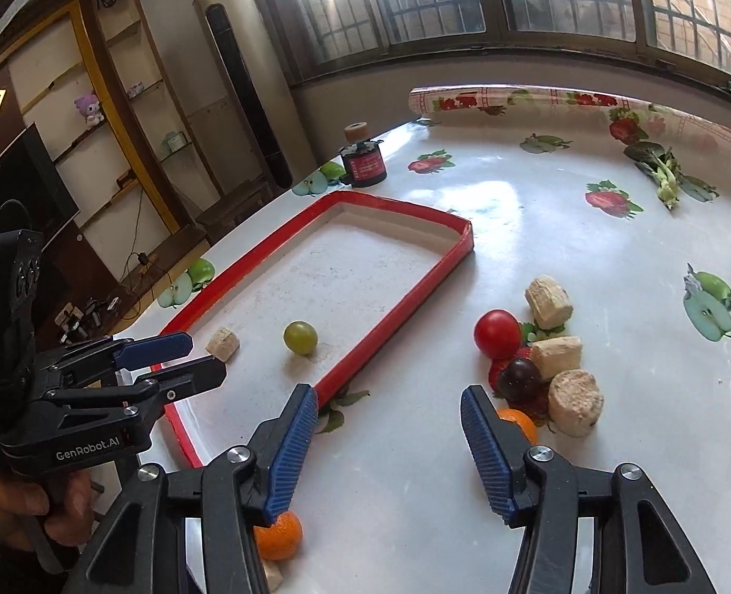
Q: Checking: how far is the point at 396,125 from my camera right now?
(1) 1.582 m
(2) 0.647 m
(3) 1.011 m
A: (1)
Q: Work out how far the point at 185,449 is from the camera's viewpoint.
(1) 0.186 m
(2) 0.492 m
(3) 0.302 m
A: (1)
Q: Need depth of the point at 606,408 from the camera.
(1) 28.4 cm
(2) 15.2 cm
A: (2)
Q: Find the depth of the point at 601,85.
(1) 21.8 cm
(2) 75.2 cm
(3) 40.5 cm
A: (2)
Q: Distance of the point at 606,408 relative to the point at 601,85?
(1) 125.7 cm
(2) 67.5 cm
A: (1)
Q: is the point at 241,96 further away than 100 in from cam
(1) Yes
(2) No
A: (2)
